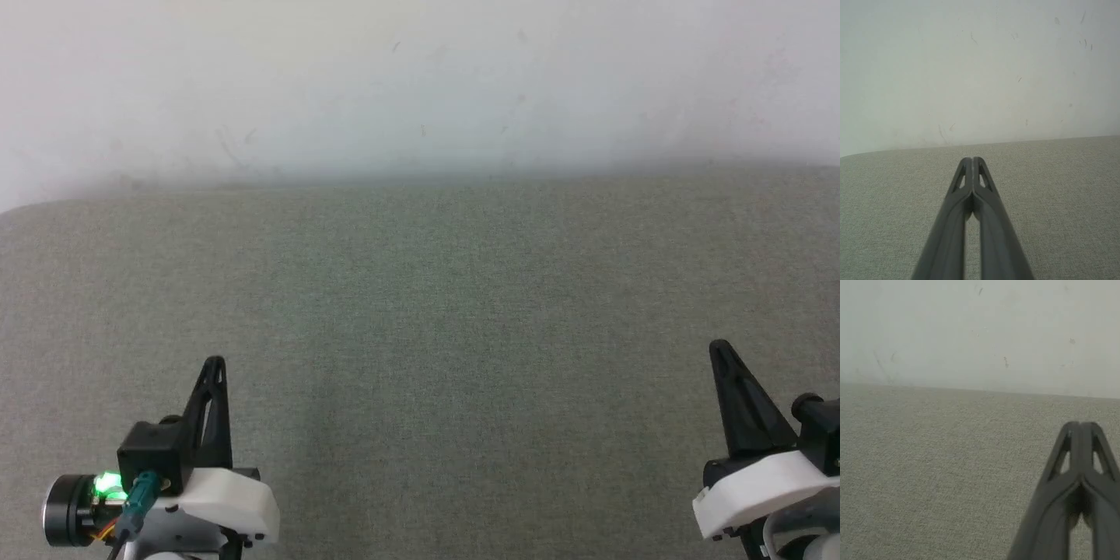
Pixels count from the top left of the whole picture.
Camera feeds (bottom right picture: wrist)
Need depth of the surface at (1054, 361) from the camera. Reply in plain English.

About 56.9 centimeters from the camera.

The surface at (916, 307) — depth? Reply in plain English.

The camera is 61.2 centimeters from the surface at (916, 307).

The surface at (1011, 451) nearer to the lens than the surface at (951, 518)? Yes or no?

no

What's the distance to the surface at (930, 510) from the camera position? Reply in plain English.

Its depth is about 30.8 centimeters.

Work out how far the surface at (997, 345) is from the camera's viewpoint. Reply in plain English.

About 59.4 centimeters from the camera.

